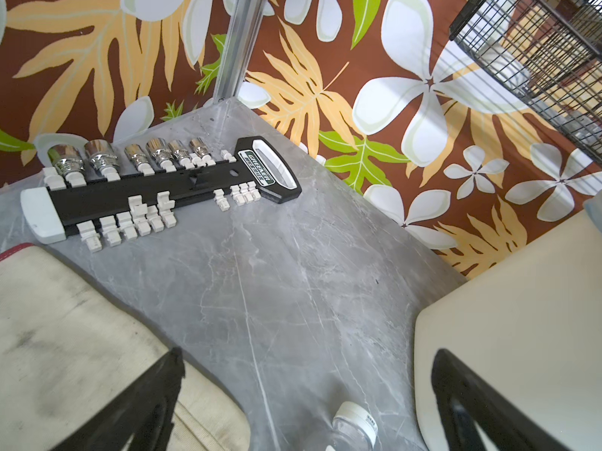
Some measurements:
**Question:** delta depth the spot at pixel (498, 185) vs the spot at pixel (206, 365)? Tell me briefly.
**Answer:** Roughly 8.6 inches.

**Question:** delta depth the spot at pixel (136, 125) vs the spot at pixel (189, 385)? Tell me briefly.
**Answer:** Roughly 7.3 inches.

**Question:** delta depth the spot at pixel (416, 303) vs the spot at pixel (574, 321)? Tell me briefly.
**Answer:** Roughly 8.8 inches.

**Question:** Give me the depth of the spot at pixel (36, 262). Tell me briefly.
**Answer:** 8.2 inches or so.

